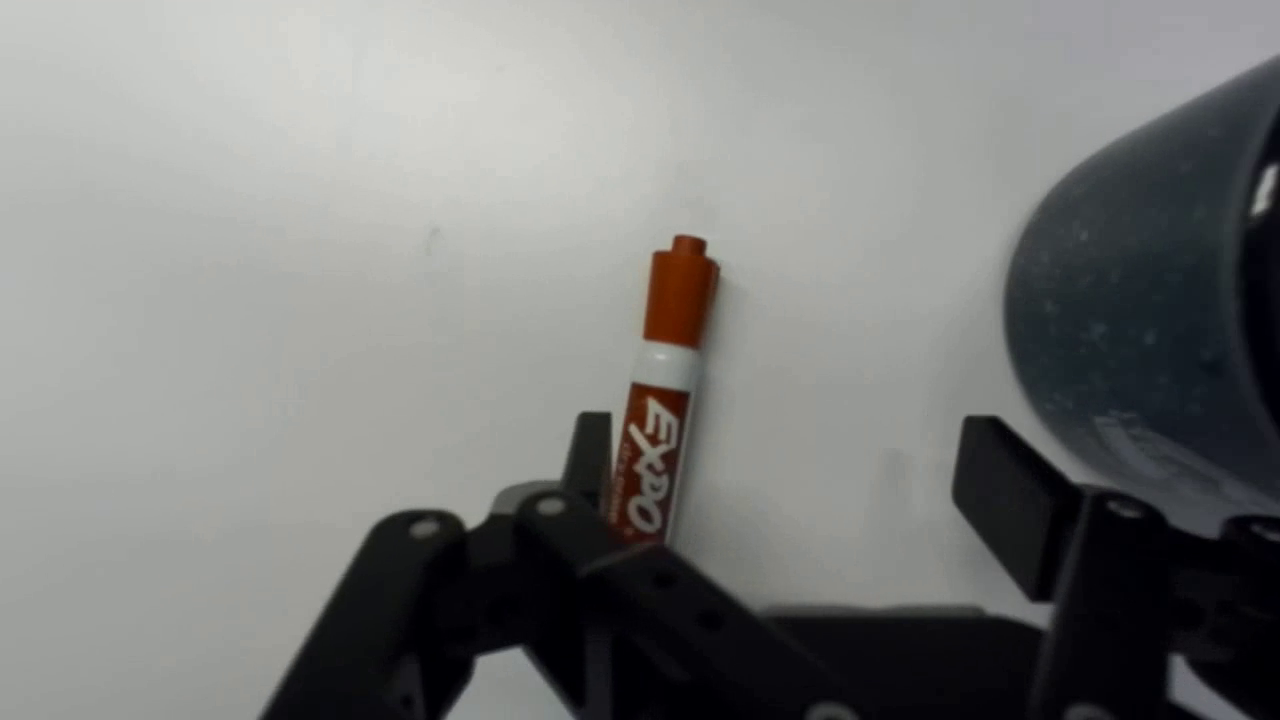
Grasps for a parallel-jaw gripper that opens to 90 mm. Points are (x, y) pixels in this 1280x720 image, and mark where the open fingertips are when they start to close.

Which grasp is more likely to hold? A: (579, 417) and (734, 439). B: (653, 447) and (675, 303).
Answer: A

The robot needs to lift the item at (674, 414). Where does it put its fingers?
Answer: [[592, 363], [736, 388]]

